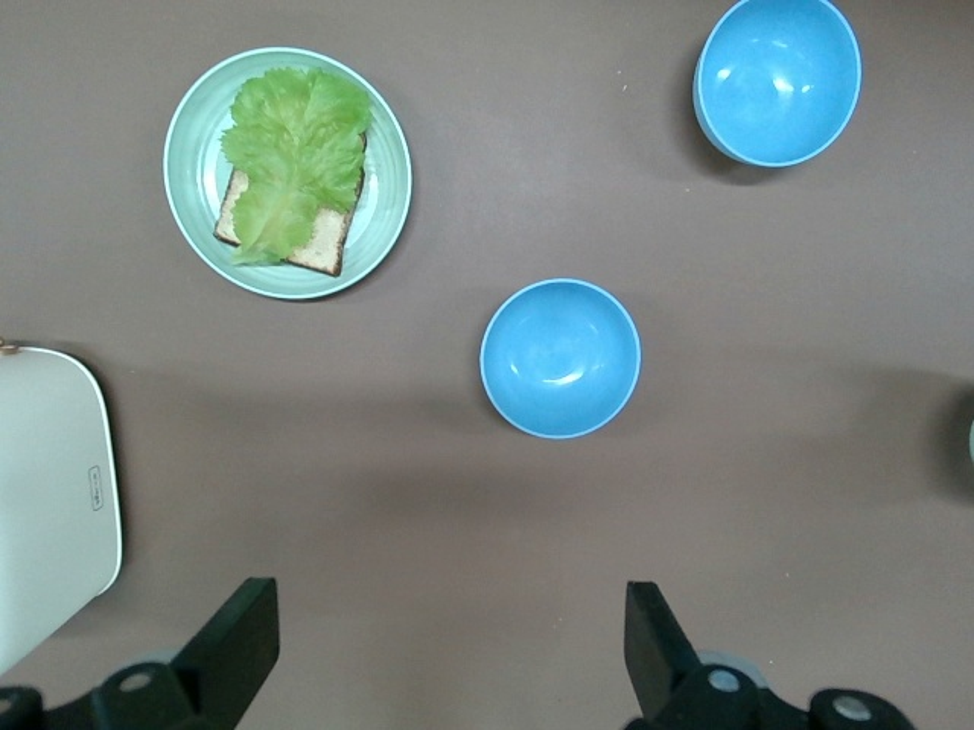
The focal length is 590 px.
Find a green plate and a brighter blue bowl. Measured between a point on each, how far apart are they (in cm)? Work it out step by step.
Green plate: pixel (198, 168), depth ≈ 48.6 cm
Brighter blue bowl: pixel (559, 350), depth ≈ 53.1 cm
Difference across the image ≈ 33.9 cm
Depth difference = 53.1 - 48.6 = 4.5 cm
Distance = √(difference across the image² + depth difference²) = √(33.9² + 4.5²) = 34.2 cm
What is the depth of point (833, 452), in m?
0.58
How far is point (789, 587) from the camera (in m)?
0.60
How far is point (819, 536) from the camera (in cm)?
58.9
